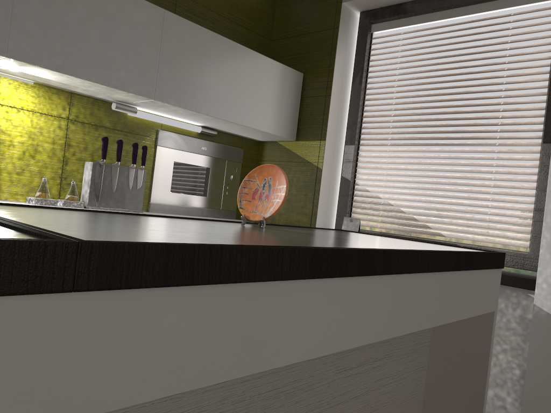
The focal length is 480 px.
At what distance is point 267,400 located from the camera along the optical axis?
42.1 inches

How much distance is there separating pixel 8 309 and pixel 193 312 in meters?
0.23

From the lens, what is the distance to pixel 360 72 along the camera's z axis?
2.96 metres

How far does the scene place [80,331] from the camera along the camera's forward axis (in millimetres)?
513

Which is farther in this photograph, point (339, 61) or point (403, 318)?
point (339, 61)

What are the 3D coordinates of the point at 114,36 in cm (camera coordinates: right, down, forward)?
(-70, -74, 208)

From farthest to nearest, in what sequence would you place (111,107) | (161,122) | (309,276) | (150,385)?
(161,122)
(111,107)
(309,276)
(150,385)

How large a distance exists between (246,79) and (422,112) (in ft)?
3.34

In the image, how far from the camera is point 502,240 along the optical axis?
2.38 metres

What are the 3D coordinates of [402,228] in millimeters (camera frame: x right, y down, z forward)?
(728, 125, 2740)

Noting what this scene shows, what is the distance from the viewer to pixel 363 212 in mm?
2918

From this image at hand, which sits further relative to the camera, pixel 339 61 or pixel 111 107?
pixel 339 61

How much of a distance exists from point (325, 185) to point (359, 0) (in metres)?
1.12

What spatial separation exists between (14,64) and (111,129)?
63cm

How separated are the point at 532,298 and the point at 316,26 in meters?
2.00

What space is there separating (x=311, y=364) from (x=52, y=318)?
0.81m

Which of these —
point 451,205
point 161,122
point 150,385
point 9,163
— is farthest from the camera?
point 451,205

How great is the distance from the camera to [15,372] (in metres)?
0.47

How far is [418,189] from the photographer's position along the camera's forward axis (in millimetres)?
2675

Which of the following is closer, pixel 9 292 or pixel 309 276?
pixel 9 292

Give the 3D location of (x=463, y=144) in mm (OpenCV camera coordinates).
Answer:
(997, -330, 2537)

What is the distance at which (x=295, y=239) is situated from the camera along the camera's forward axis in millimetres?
1035

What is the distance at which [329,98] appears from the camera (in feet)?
9.54
